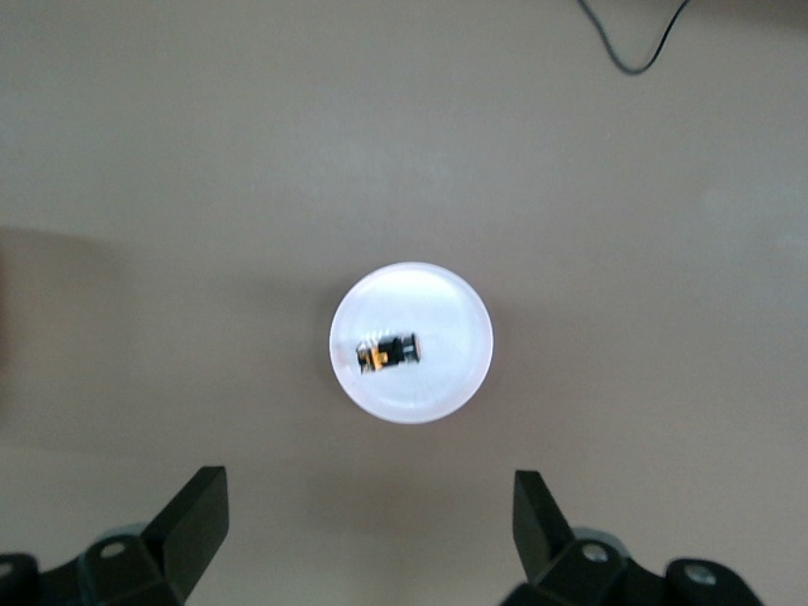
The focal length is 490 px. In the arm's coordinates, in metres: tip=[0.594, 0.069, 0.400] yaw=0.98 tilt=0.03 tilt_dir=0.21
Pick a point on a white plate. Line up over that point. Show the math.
White plate: at (422, 299)
Going straight down, the gripper lands at: (386, 309)
Error right in the image ~ 0.041 m
Error up in the image ~ 0.011 m
Image right, in the arm's axes = (cos(yaw), sin(yaw)) = (cos(0.98), sin(0.98)) = (0.557, 0.830)
Image up, in the arm's axes = (-sin(yaw), cos(yaw)) = (-0.830, 0.557)
Move = error right * image right + error up * image up = 0.041 * (0.557, 0.830) + 0.011 * (-0.830, 0.557) = (0.014, 0.040) m
New position = tip + move = (0.594, 0.069) + (0.014, 0.040) = (0.608, 0.109) m
Length of the move = sqrt(0.014**2 + 0.040**2) = 0.042 m
Already lined up (within 0.02 m)? 0.042 >= 0.02, so no
